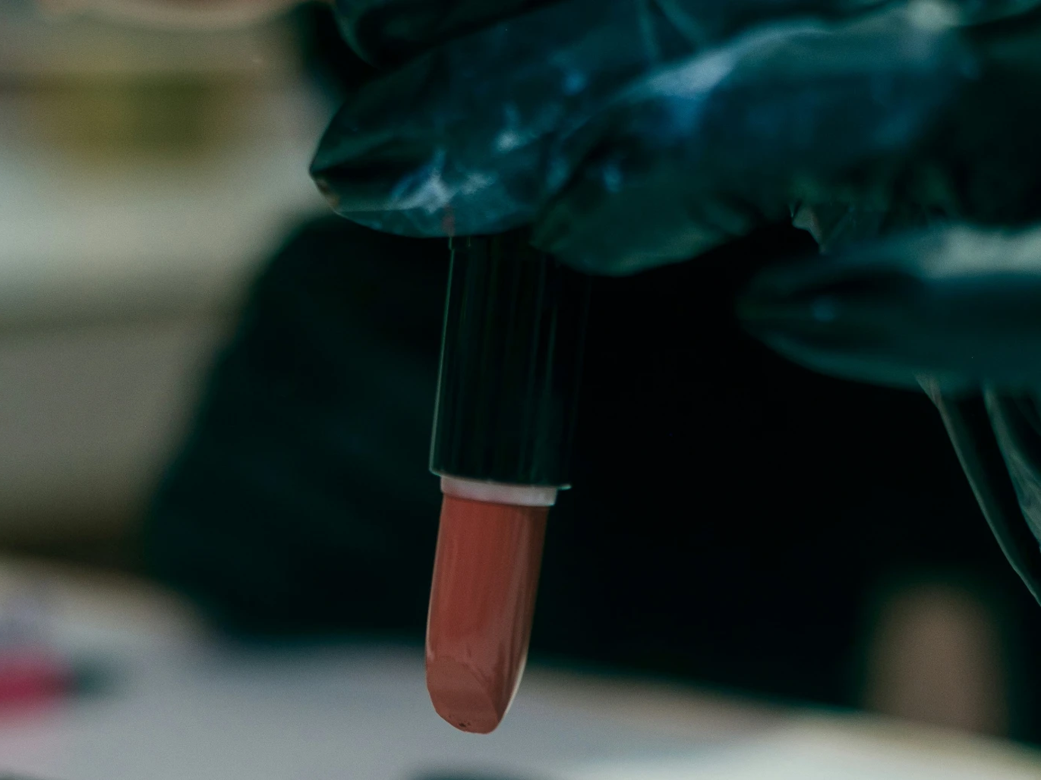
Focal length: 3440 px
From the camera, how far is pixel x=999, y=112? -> 14 inches
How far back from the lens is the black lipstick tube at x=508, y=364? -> 15 inches
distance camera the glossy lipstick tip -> 16 inches
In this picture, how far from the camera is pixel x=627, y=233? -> 15 inches
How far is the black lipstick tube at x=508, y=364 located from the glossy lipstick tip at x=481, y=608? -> 1 inch
